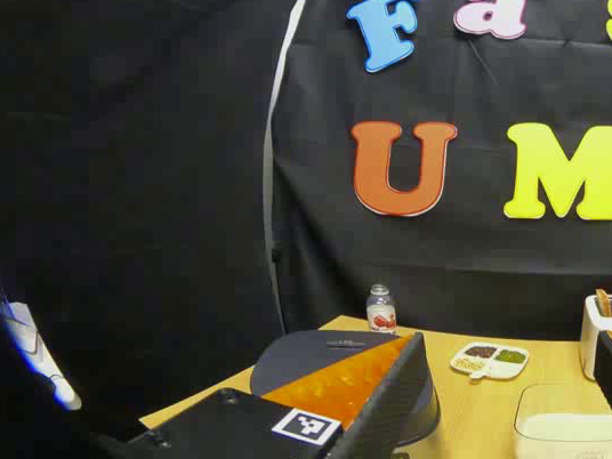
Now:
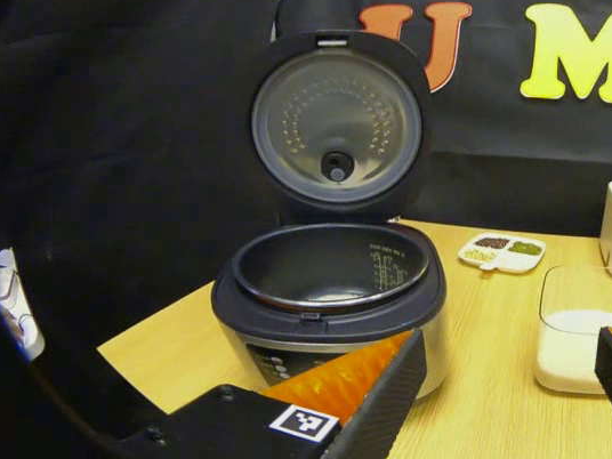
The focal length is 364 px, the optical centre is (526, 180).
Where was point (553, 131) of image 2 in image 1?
[535, 247]
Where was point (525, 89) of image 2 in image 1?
[509, 210]
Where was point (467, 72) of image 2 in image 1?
[454, 193]
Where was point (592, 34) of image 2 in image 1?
[569, 153]
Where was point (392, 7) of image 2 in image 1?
[382, 124]
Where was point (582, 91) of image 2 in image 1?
[561, 210]
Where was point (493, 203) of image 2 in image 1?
[482, 313]
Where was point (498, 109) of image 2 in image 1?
[483, 227]
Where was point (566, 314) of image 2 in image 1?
[546, 416]
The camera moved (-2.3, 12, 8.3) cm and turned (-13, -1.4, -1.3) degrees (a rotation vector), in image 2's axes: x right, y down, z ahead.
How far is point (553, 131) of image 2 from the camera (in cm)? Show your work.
In image 1: (535, 247)
Lens distortion: too large to triangulate
Depth by eye ≈ 91.4 cm
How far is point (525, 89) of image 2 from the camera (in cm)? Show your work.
In image 1: (509, 210)
Lens distortion: too large to triangulate
Depth by eye ≈ 89.6 cm
